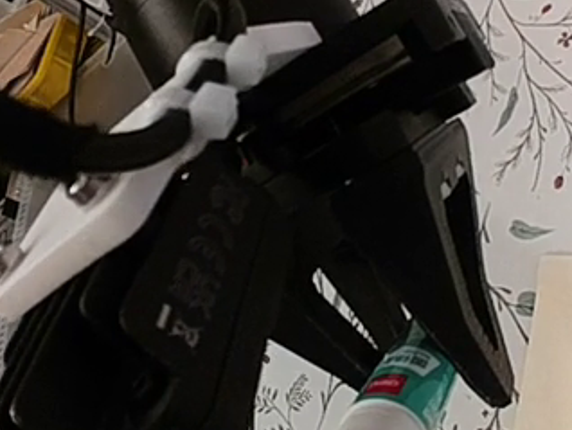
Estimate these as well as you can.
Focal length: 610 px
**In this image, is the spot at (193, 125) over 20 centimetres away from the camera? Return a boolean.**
False

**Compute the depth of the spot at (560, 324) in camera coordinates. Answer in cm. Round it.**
29 centimetres

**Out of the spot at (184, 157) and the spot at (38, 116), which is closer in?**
The spot at (38, 116)

